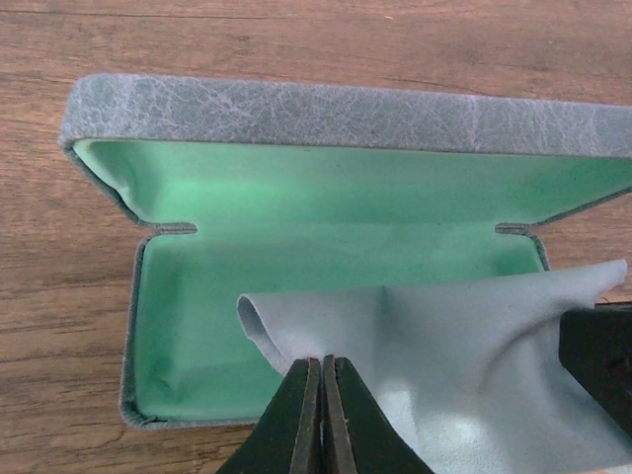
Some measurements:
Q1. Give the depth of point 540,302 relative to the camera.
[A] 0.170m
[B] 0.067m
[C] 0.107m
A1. C

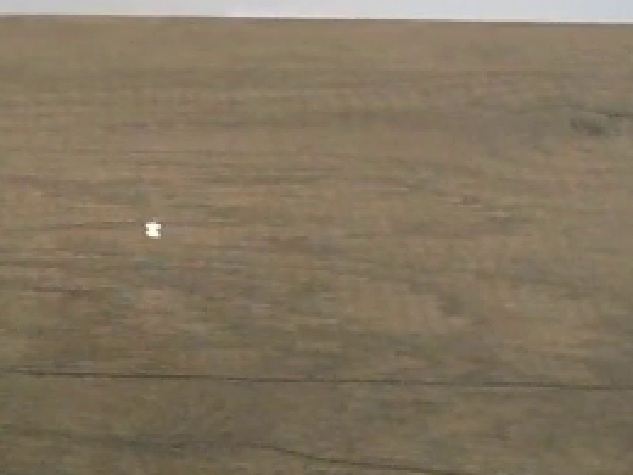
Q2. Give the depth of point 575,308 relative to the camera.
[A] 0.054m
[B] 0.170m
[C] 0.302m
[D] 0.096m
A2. C

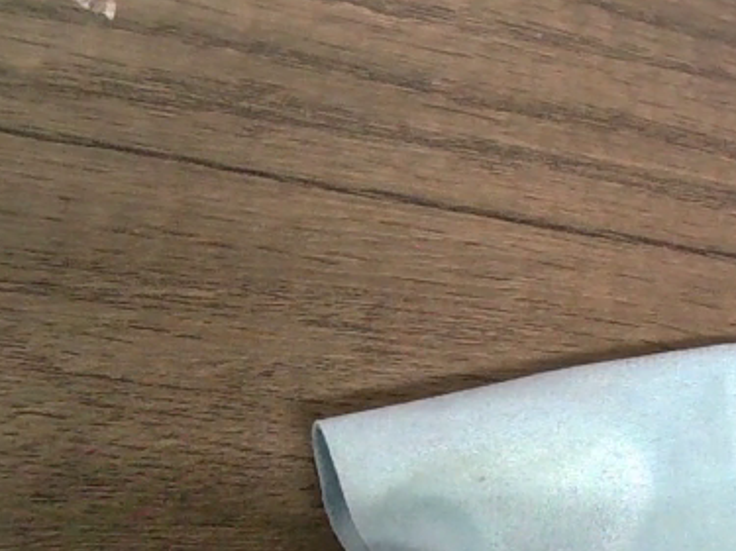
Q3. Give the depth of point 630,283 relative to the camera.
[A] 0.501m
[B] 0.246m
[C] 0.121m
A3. C

